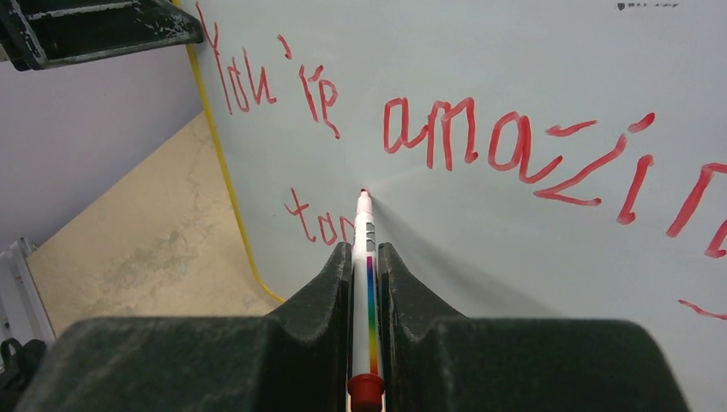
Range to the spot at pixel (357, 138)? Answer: 19.7 cm.
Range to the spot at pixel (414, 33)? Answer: 15.1 cm.
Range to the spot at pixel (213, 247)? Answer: 43.2 cm.
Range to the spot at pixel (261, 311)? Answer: 37.0 cm.
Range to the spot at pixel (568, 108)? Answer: 13.3 cm.
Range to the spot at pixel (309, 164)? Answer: 23.0 cm.
